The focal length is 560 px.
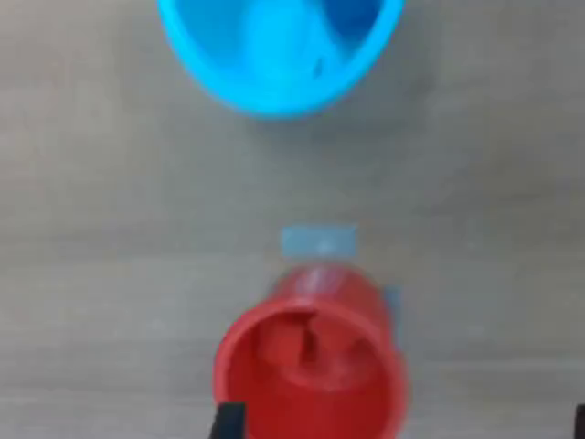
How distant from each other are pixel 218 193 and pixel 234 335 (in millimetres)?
92

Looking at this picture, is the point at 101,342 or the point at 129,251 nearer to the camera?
the point at 129,251

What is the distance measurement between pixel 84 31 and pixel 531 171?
256 millimetres

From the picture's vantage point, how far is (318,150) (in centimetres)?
31.3

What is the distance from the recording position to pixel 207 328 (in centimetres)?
36.0

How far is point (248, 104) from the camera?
0.235m

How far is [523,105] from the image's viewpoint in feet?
0.942

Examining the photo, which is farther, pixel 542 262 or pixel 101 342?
pixel 101 342

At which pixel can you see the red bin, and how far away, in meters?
[310, 365], 0.346 meters

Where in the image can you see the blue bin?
(274, 56)

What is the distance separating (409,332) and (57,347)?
23.7cm

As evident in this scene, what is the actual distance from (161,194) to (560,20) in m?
0.233

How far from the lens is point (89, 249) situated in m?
0.359

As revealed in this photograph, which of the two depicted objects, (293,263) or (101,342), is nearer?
(293,263)

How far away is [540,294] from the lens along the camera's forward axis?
1.029 ft

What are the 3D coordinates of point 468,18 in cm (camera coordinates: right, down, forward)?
(8.7, -10.0, 27.9)

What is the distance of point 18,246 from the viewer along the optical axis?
368 mm

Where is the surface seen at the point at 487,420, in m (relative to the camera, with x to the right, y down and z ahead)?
(0.118, 0.120, 0.341)

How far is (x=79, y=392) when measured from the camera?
0.393 meters
